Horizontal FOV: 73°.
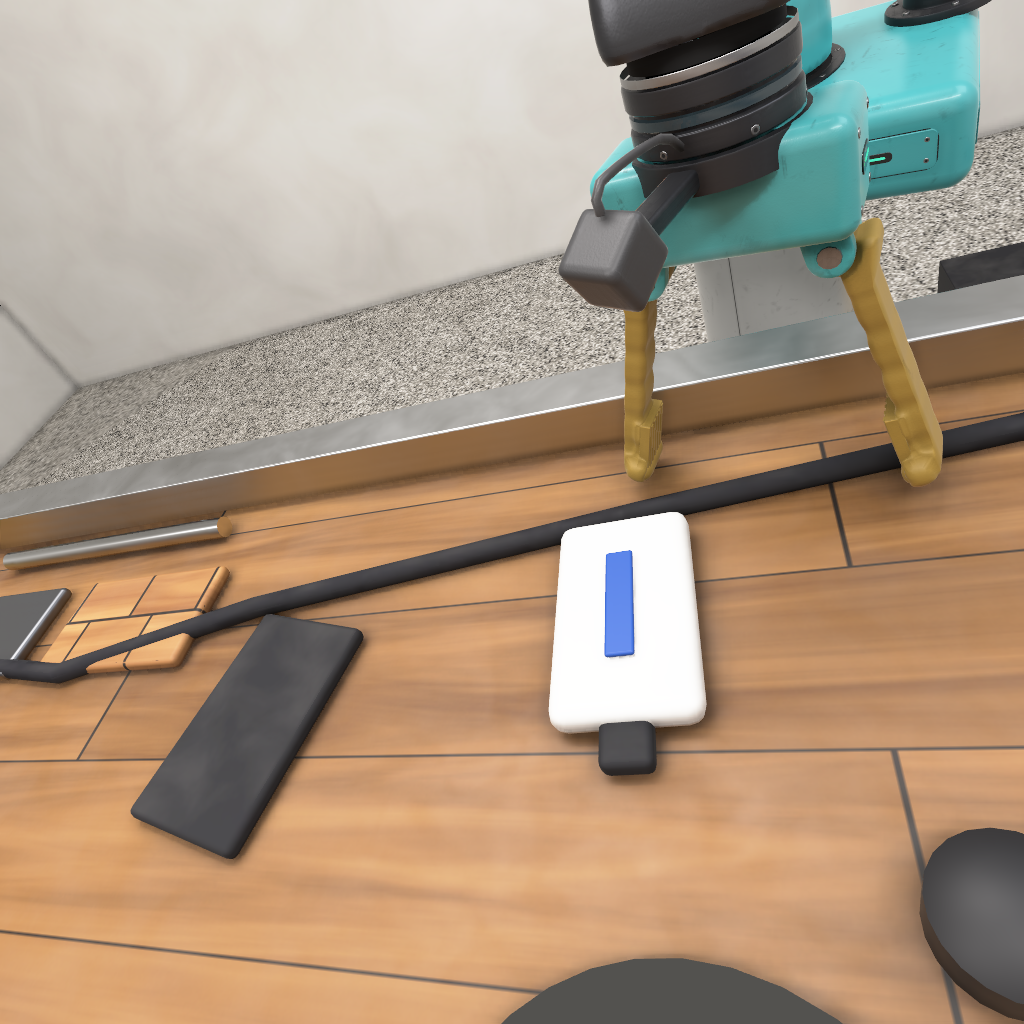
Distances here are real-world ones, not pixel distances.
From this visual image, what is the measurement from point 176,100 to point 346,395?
3.771 feet

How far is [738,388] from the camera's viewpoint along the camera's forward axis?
40.3cm

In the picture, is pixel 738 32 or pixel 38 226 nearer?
pixel 738 32

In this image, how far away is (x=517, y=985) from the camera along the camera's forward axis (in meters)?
0.253

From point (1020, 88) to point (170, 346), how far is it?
3.237 m

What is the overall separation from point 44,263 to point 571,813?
3.471 meters

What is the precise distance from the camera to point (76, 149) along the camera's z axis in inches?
98.74

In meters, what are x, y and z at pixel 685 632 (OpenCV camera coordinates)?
(0.078, 0.054, 0.311)

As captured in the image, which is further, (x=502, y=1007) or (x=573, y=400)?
(x=573, y=400)

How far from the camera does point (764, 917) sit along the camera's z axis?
241mm

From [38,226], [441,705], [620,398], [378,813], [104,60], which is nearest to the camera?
[378,813]

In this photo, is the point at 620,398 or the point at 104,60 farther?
the point at 104,60

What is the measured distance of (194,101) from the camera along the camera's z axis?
2.326 metres

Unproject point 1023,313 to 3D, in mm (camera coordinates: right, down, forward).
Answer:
(260, -101, 351)

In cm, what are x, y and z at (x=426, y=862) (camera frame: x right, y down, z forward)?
(-3.7, 15.1, 29.7)

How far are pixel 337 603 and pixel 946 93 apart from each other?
570 millimetres

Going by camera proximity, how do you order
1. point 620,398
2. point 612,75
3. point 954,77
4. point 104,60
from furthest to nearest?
1. point 104,60
2. point 612,75
3. point 954,77
4. point 620,398

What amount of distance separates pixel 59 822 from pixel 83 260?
3.135 meters

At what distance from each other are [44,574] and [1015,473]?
2.281ft

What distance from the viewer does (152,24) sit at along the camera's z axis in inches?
85.64

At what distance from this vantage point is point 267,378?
267.2 cm

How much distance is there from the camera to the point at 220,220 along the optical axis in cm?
262.7

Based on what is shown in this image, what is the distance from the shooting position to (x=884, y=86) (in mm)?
544
